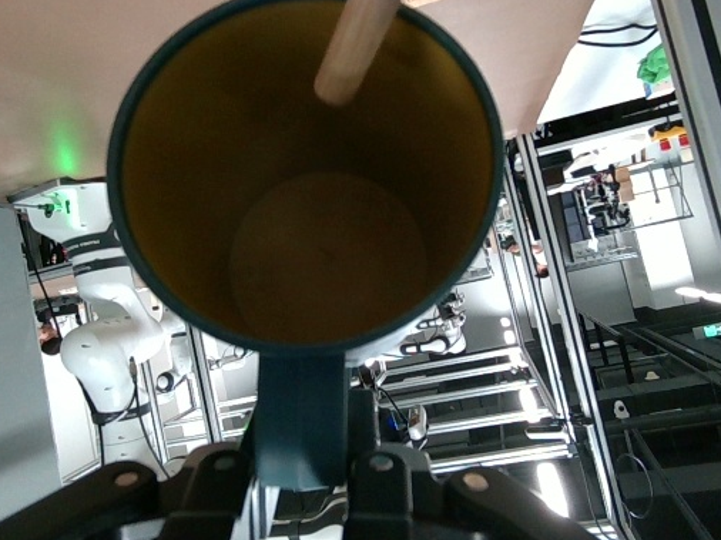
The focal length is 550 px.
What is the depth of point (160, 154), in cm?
13.7
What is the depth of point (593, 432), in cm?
151.4
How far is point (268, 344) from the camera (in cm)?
11.2
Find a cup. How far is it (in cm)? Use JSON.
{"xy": [299, 225], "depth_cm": 19.7}
